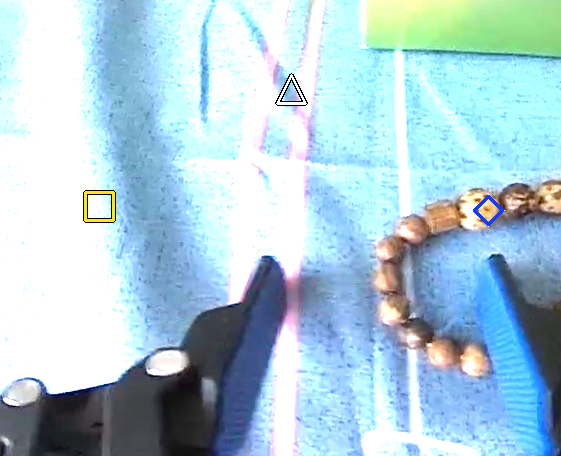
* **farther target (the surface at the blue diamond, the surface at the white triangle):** The surface at the white triangle.
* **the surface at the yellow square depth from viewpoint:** 5.9 inches.
